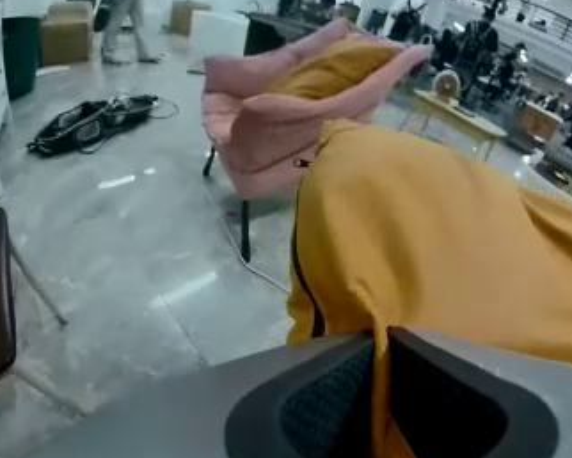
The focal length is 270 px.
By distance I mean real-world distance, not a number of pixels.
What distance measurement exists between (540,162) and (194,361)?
2.167 m

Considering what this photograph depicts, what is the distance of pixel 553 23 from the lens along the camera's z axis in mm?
2389

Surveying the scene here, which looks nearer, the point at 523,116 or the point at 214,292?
the point at 214,292

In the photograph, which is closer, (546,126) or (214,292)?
(214,292)

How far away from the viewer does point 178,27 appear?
4569mm

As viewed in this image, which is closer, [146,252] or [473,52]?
[146,252]

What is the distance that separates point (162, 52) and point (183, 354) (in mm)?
4039

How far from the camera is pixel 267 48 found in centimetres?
218.7

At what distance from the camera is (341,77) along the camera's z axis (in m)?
0.827

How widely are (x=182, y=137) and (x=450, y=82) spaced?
237.2cm

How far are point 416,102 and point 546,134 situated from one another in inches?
98.90

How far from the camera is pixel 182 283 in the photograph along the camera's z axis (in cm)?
98.4

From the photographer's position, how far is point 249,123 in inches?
29.20

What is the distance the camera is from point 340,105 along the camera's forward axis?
0.783m

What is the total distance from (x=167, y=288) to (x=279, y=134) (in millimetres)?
637

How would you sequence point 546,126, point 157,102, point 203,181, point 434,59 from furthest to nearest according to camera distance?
point 434,59
point 546,126
point 157,102
point 203,181

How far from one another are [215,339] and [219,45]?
3784 mm

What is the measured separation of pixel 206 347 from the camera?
831 mm

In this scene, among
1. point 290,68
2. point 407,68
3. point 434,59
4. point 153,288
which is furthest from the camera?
point 434,59

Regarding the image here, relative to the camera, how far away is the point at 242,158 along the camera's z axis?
0.883 m

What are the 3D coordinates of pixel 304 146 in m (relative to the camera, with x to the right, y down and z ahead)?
(0.055, -0.279, 0.906)

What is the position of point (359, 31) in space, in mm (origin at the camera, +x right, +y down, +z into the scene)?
(288, -938, 1052)

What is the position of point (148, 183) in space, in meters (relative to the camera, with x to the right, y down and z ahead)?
(-0.684, -0.205, 1.357)
